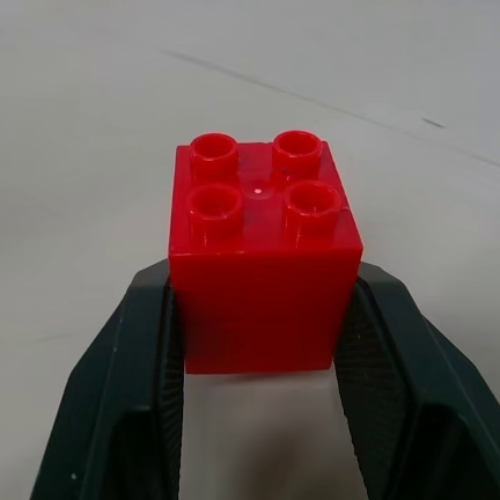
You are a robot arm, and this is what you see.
<question>What is the true length of the red cube located at [266, 248], not its size in pixels (centimetres)? Answer in JSON.</question>
<answer>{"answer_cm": 4.5}</answer>
<question>What's the minimum gripper opening that fits around the red cube located at [266, 248] (centimetres)? Answer in JSON.</question>
<answer>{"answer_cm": 3.0}</answer>
